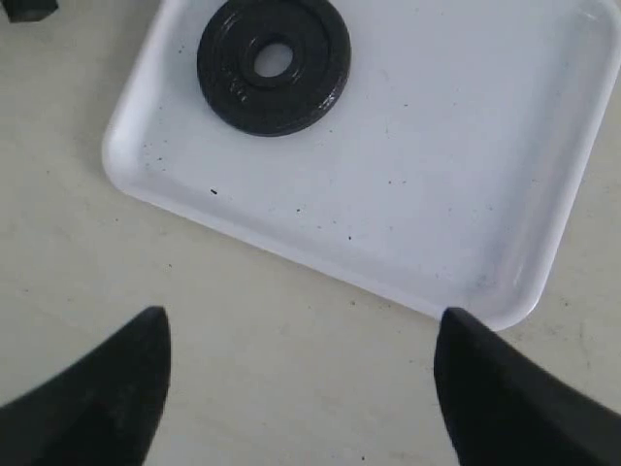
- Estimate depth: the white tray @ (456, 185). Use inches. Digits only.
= 10.4
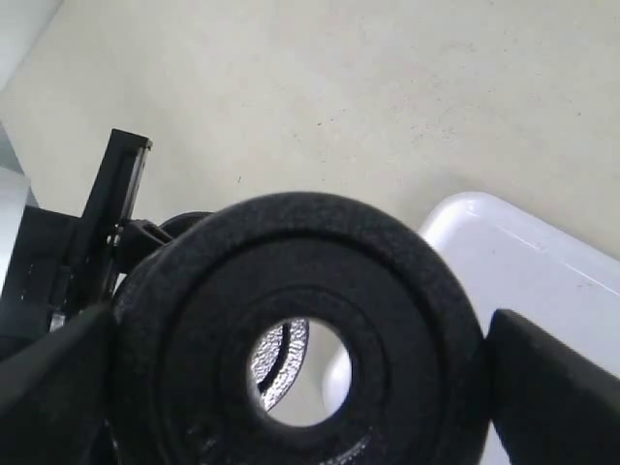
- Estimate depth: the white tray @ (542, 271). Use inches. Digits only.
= 12.0
